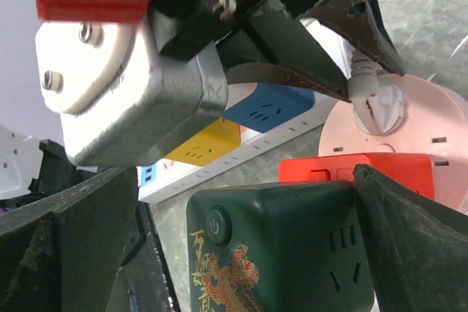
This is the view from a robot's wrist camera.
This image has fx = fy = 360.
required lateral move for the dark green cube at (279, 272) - right
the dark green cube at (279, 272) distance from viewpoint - 11 centimetres
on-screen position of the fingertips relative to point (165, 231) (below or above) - above
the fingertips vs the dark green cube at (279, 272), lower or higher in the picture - higher
